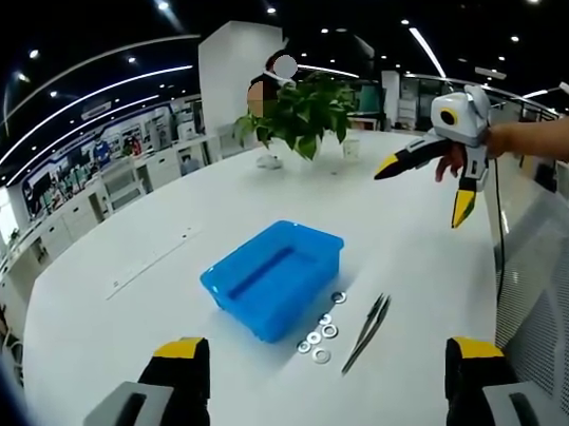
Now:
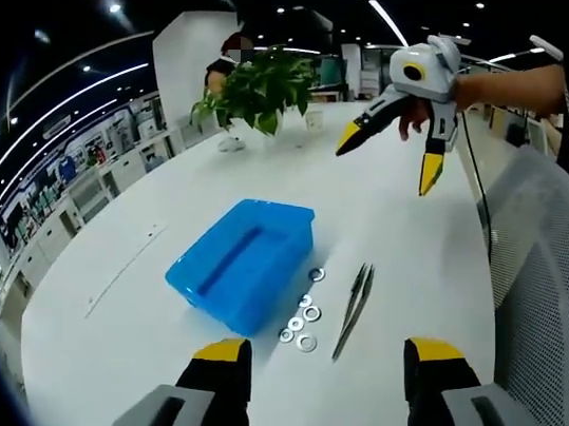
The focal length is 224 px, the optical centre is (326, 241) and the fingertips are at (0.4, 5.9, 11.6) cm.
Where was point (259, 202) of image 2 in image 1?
[294, 225]
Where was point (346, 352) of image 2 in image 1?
[356, 368]
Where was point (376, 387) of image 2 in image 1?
[380, 401]
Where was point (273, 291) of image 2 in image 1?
[298, 307]
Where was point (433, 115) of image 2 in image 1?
[466, 158]
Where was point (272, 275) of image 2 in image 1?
[300, 293]
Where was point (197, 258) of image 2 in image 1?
[232, 267]
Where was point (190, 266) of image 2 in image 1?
[224, 273]
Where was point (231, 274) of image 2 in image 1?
[261, 286]
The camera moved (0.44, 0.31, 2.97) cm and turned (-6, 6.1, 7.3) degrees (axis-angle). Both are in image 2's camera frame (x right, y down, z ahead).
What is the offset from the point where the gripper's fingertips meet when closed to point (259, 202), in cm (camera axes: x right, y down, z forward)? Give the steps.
Same point in image 1: (294, 225)
Lens distortion: small
With the camera's turn undone = (294, 225) rotated by (6, -6.1, -7.3) degrees = (265, 207)
Shift in x = 265 - 259 = 6 px, too small to triangulate
Estimated depth ~ 30.1 cm
Right of the camera ~ -9.5 cm
Down from the camera ~ -5.4 cm
Offset = (right, down, depth) - fingertips = (-9.5, -5.4, 30.1) - (0.4, 5.9, 11.6) = (-9.9, -11.3, 18.5) cm
Between the fingers? no
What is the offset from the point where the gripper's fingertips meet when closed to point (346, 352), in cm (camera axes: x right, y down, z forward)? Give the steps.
Same point in image 1: (356, 368)
Lens distortion: too large to triangulate
Estimated depth ~ 18.9 cm
Right of the camera ~ 1.8 cm
Down from the camera ~ 10.3 cm
Offset = (right, down, depth) - fingertips = (1.8, 10.3, 18.9) - (0.4, 5.9, 11.6) = (1.4, 4.4, 7.3) cm
Between the fingers? no
